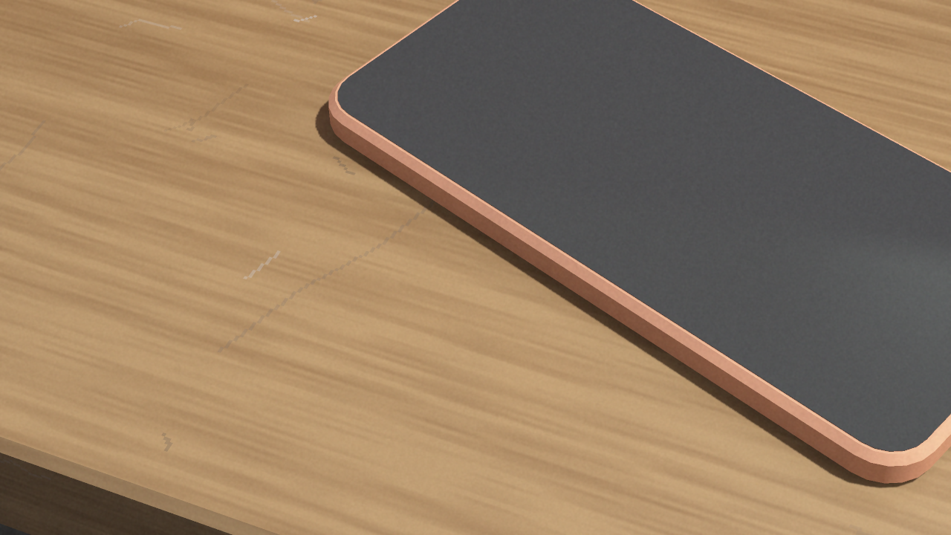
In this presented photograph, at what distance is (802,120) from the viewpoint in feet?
1.236

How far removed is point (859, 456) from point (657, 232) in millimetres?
62

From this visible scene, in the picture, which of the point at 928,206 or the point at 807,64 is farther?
the point at 807,64

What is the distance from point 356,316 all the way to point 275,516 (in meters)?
0.048

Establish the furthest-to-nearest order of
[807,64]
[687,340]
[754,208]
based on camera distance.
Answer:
[807,64]
[754,208]
[687,340]

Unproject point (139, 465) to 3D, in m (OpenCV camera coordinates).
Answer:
(-0.061, 0.036, 0.330)

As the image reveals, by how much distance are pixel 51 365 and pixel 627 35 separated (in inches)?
5.57

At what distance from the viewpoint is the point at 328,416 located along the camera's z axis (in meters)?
0.337

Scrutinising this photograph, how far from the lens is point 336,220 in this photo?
372 mm

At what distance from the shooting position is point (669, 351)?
343 millimetres

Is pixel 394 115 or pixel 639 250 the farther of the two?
pixel 394 115

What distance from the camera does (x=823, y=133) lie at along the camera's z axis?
374 mm

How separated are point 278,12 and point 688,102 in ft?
0.325

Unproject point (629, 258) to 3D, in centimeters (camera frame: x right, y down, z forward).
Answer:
(3.0, -0.2, 35.2)

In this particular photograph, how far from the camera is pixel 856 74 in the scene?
0.399 meters

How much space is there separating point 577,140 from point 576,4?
0.044 meters

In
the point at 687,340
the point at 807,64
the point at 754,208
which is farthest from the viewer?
the point at 807,64

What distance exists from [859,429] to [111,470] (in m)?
0.134

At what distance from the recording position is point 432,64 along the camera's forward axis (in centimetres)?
39.1

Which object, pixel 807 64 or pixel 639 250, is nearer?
pixel 639 250

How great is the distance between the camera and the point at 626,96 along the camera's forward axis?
0.383 m

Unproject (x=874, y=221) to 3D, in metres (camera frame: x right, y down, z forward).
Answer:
(0.078, -0.009, 0.357)

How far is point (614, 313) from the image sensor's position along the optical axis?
0.349 meters
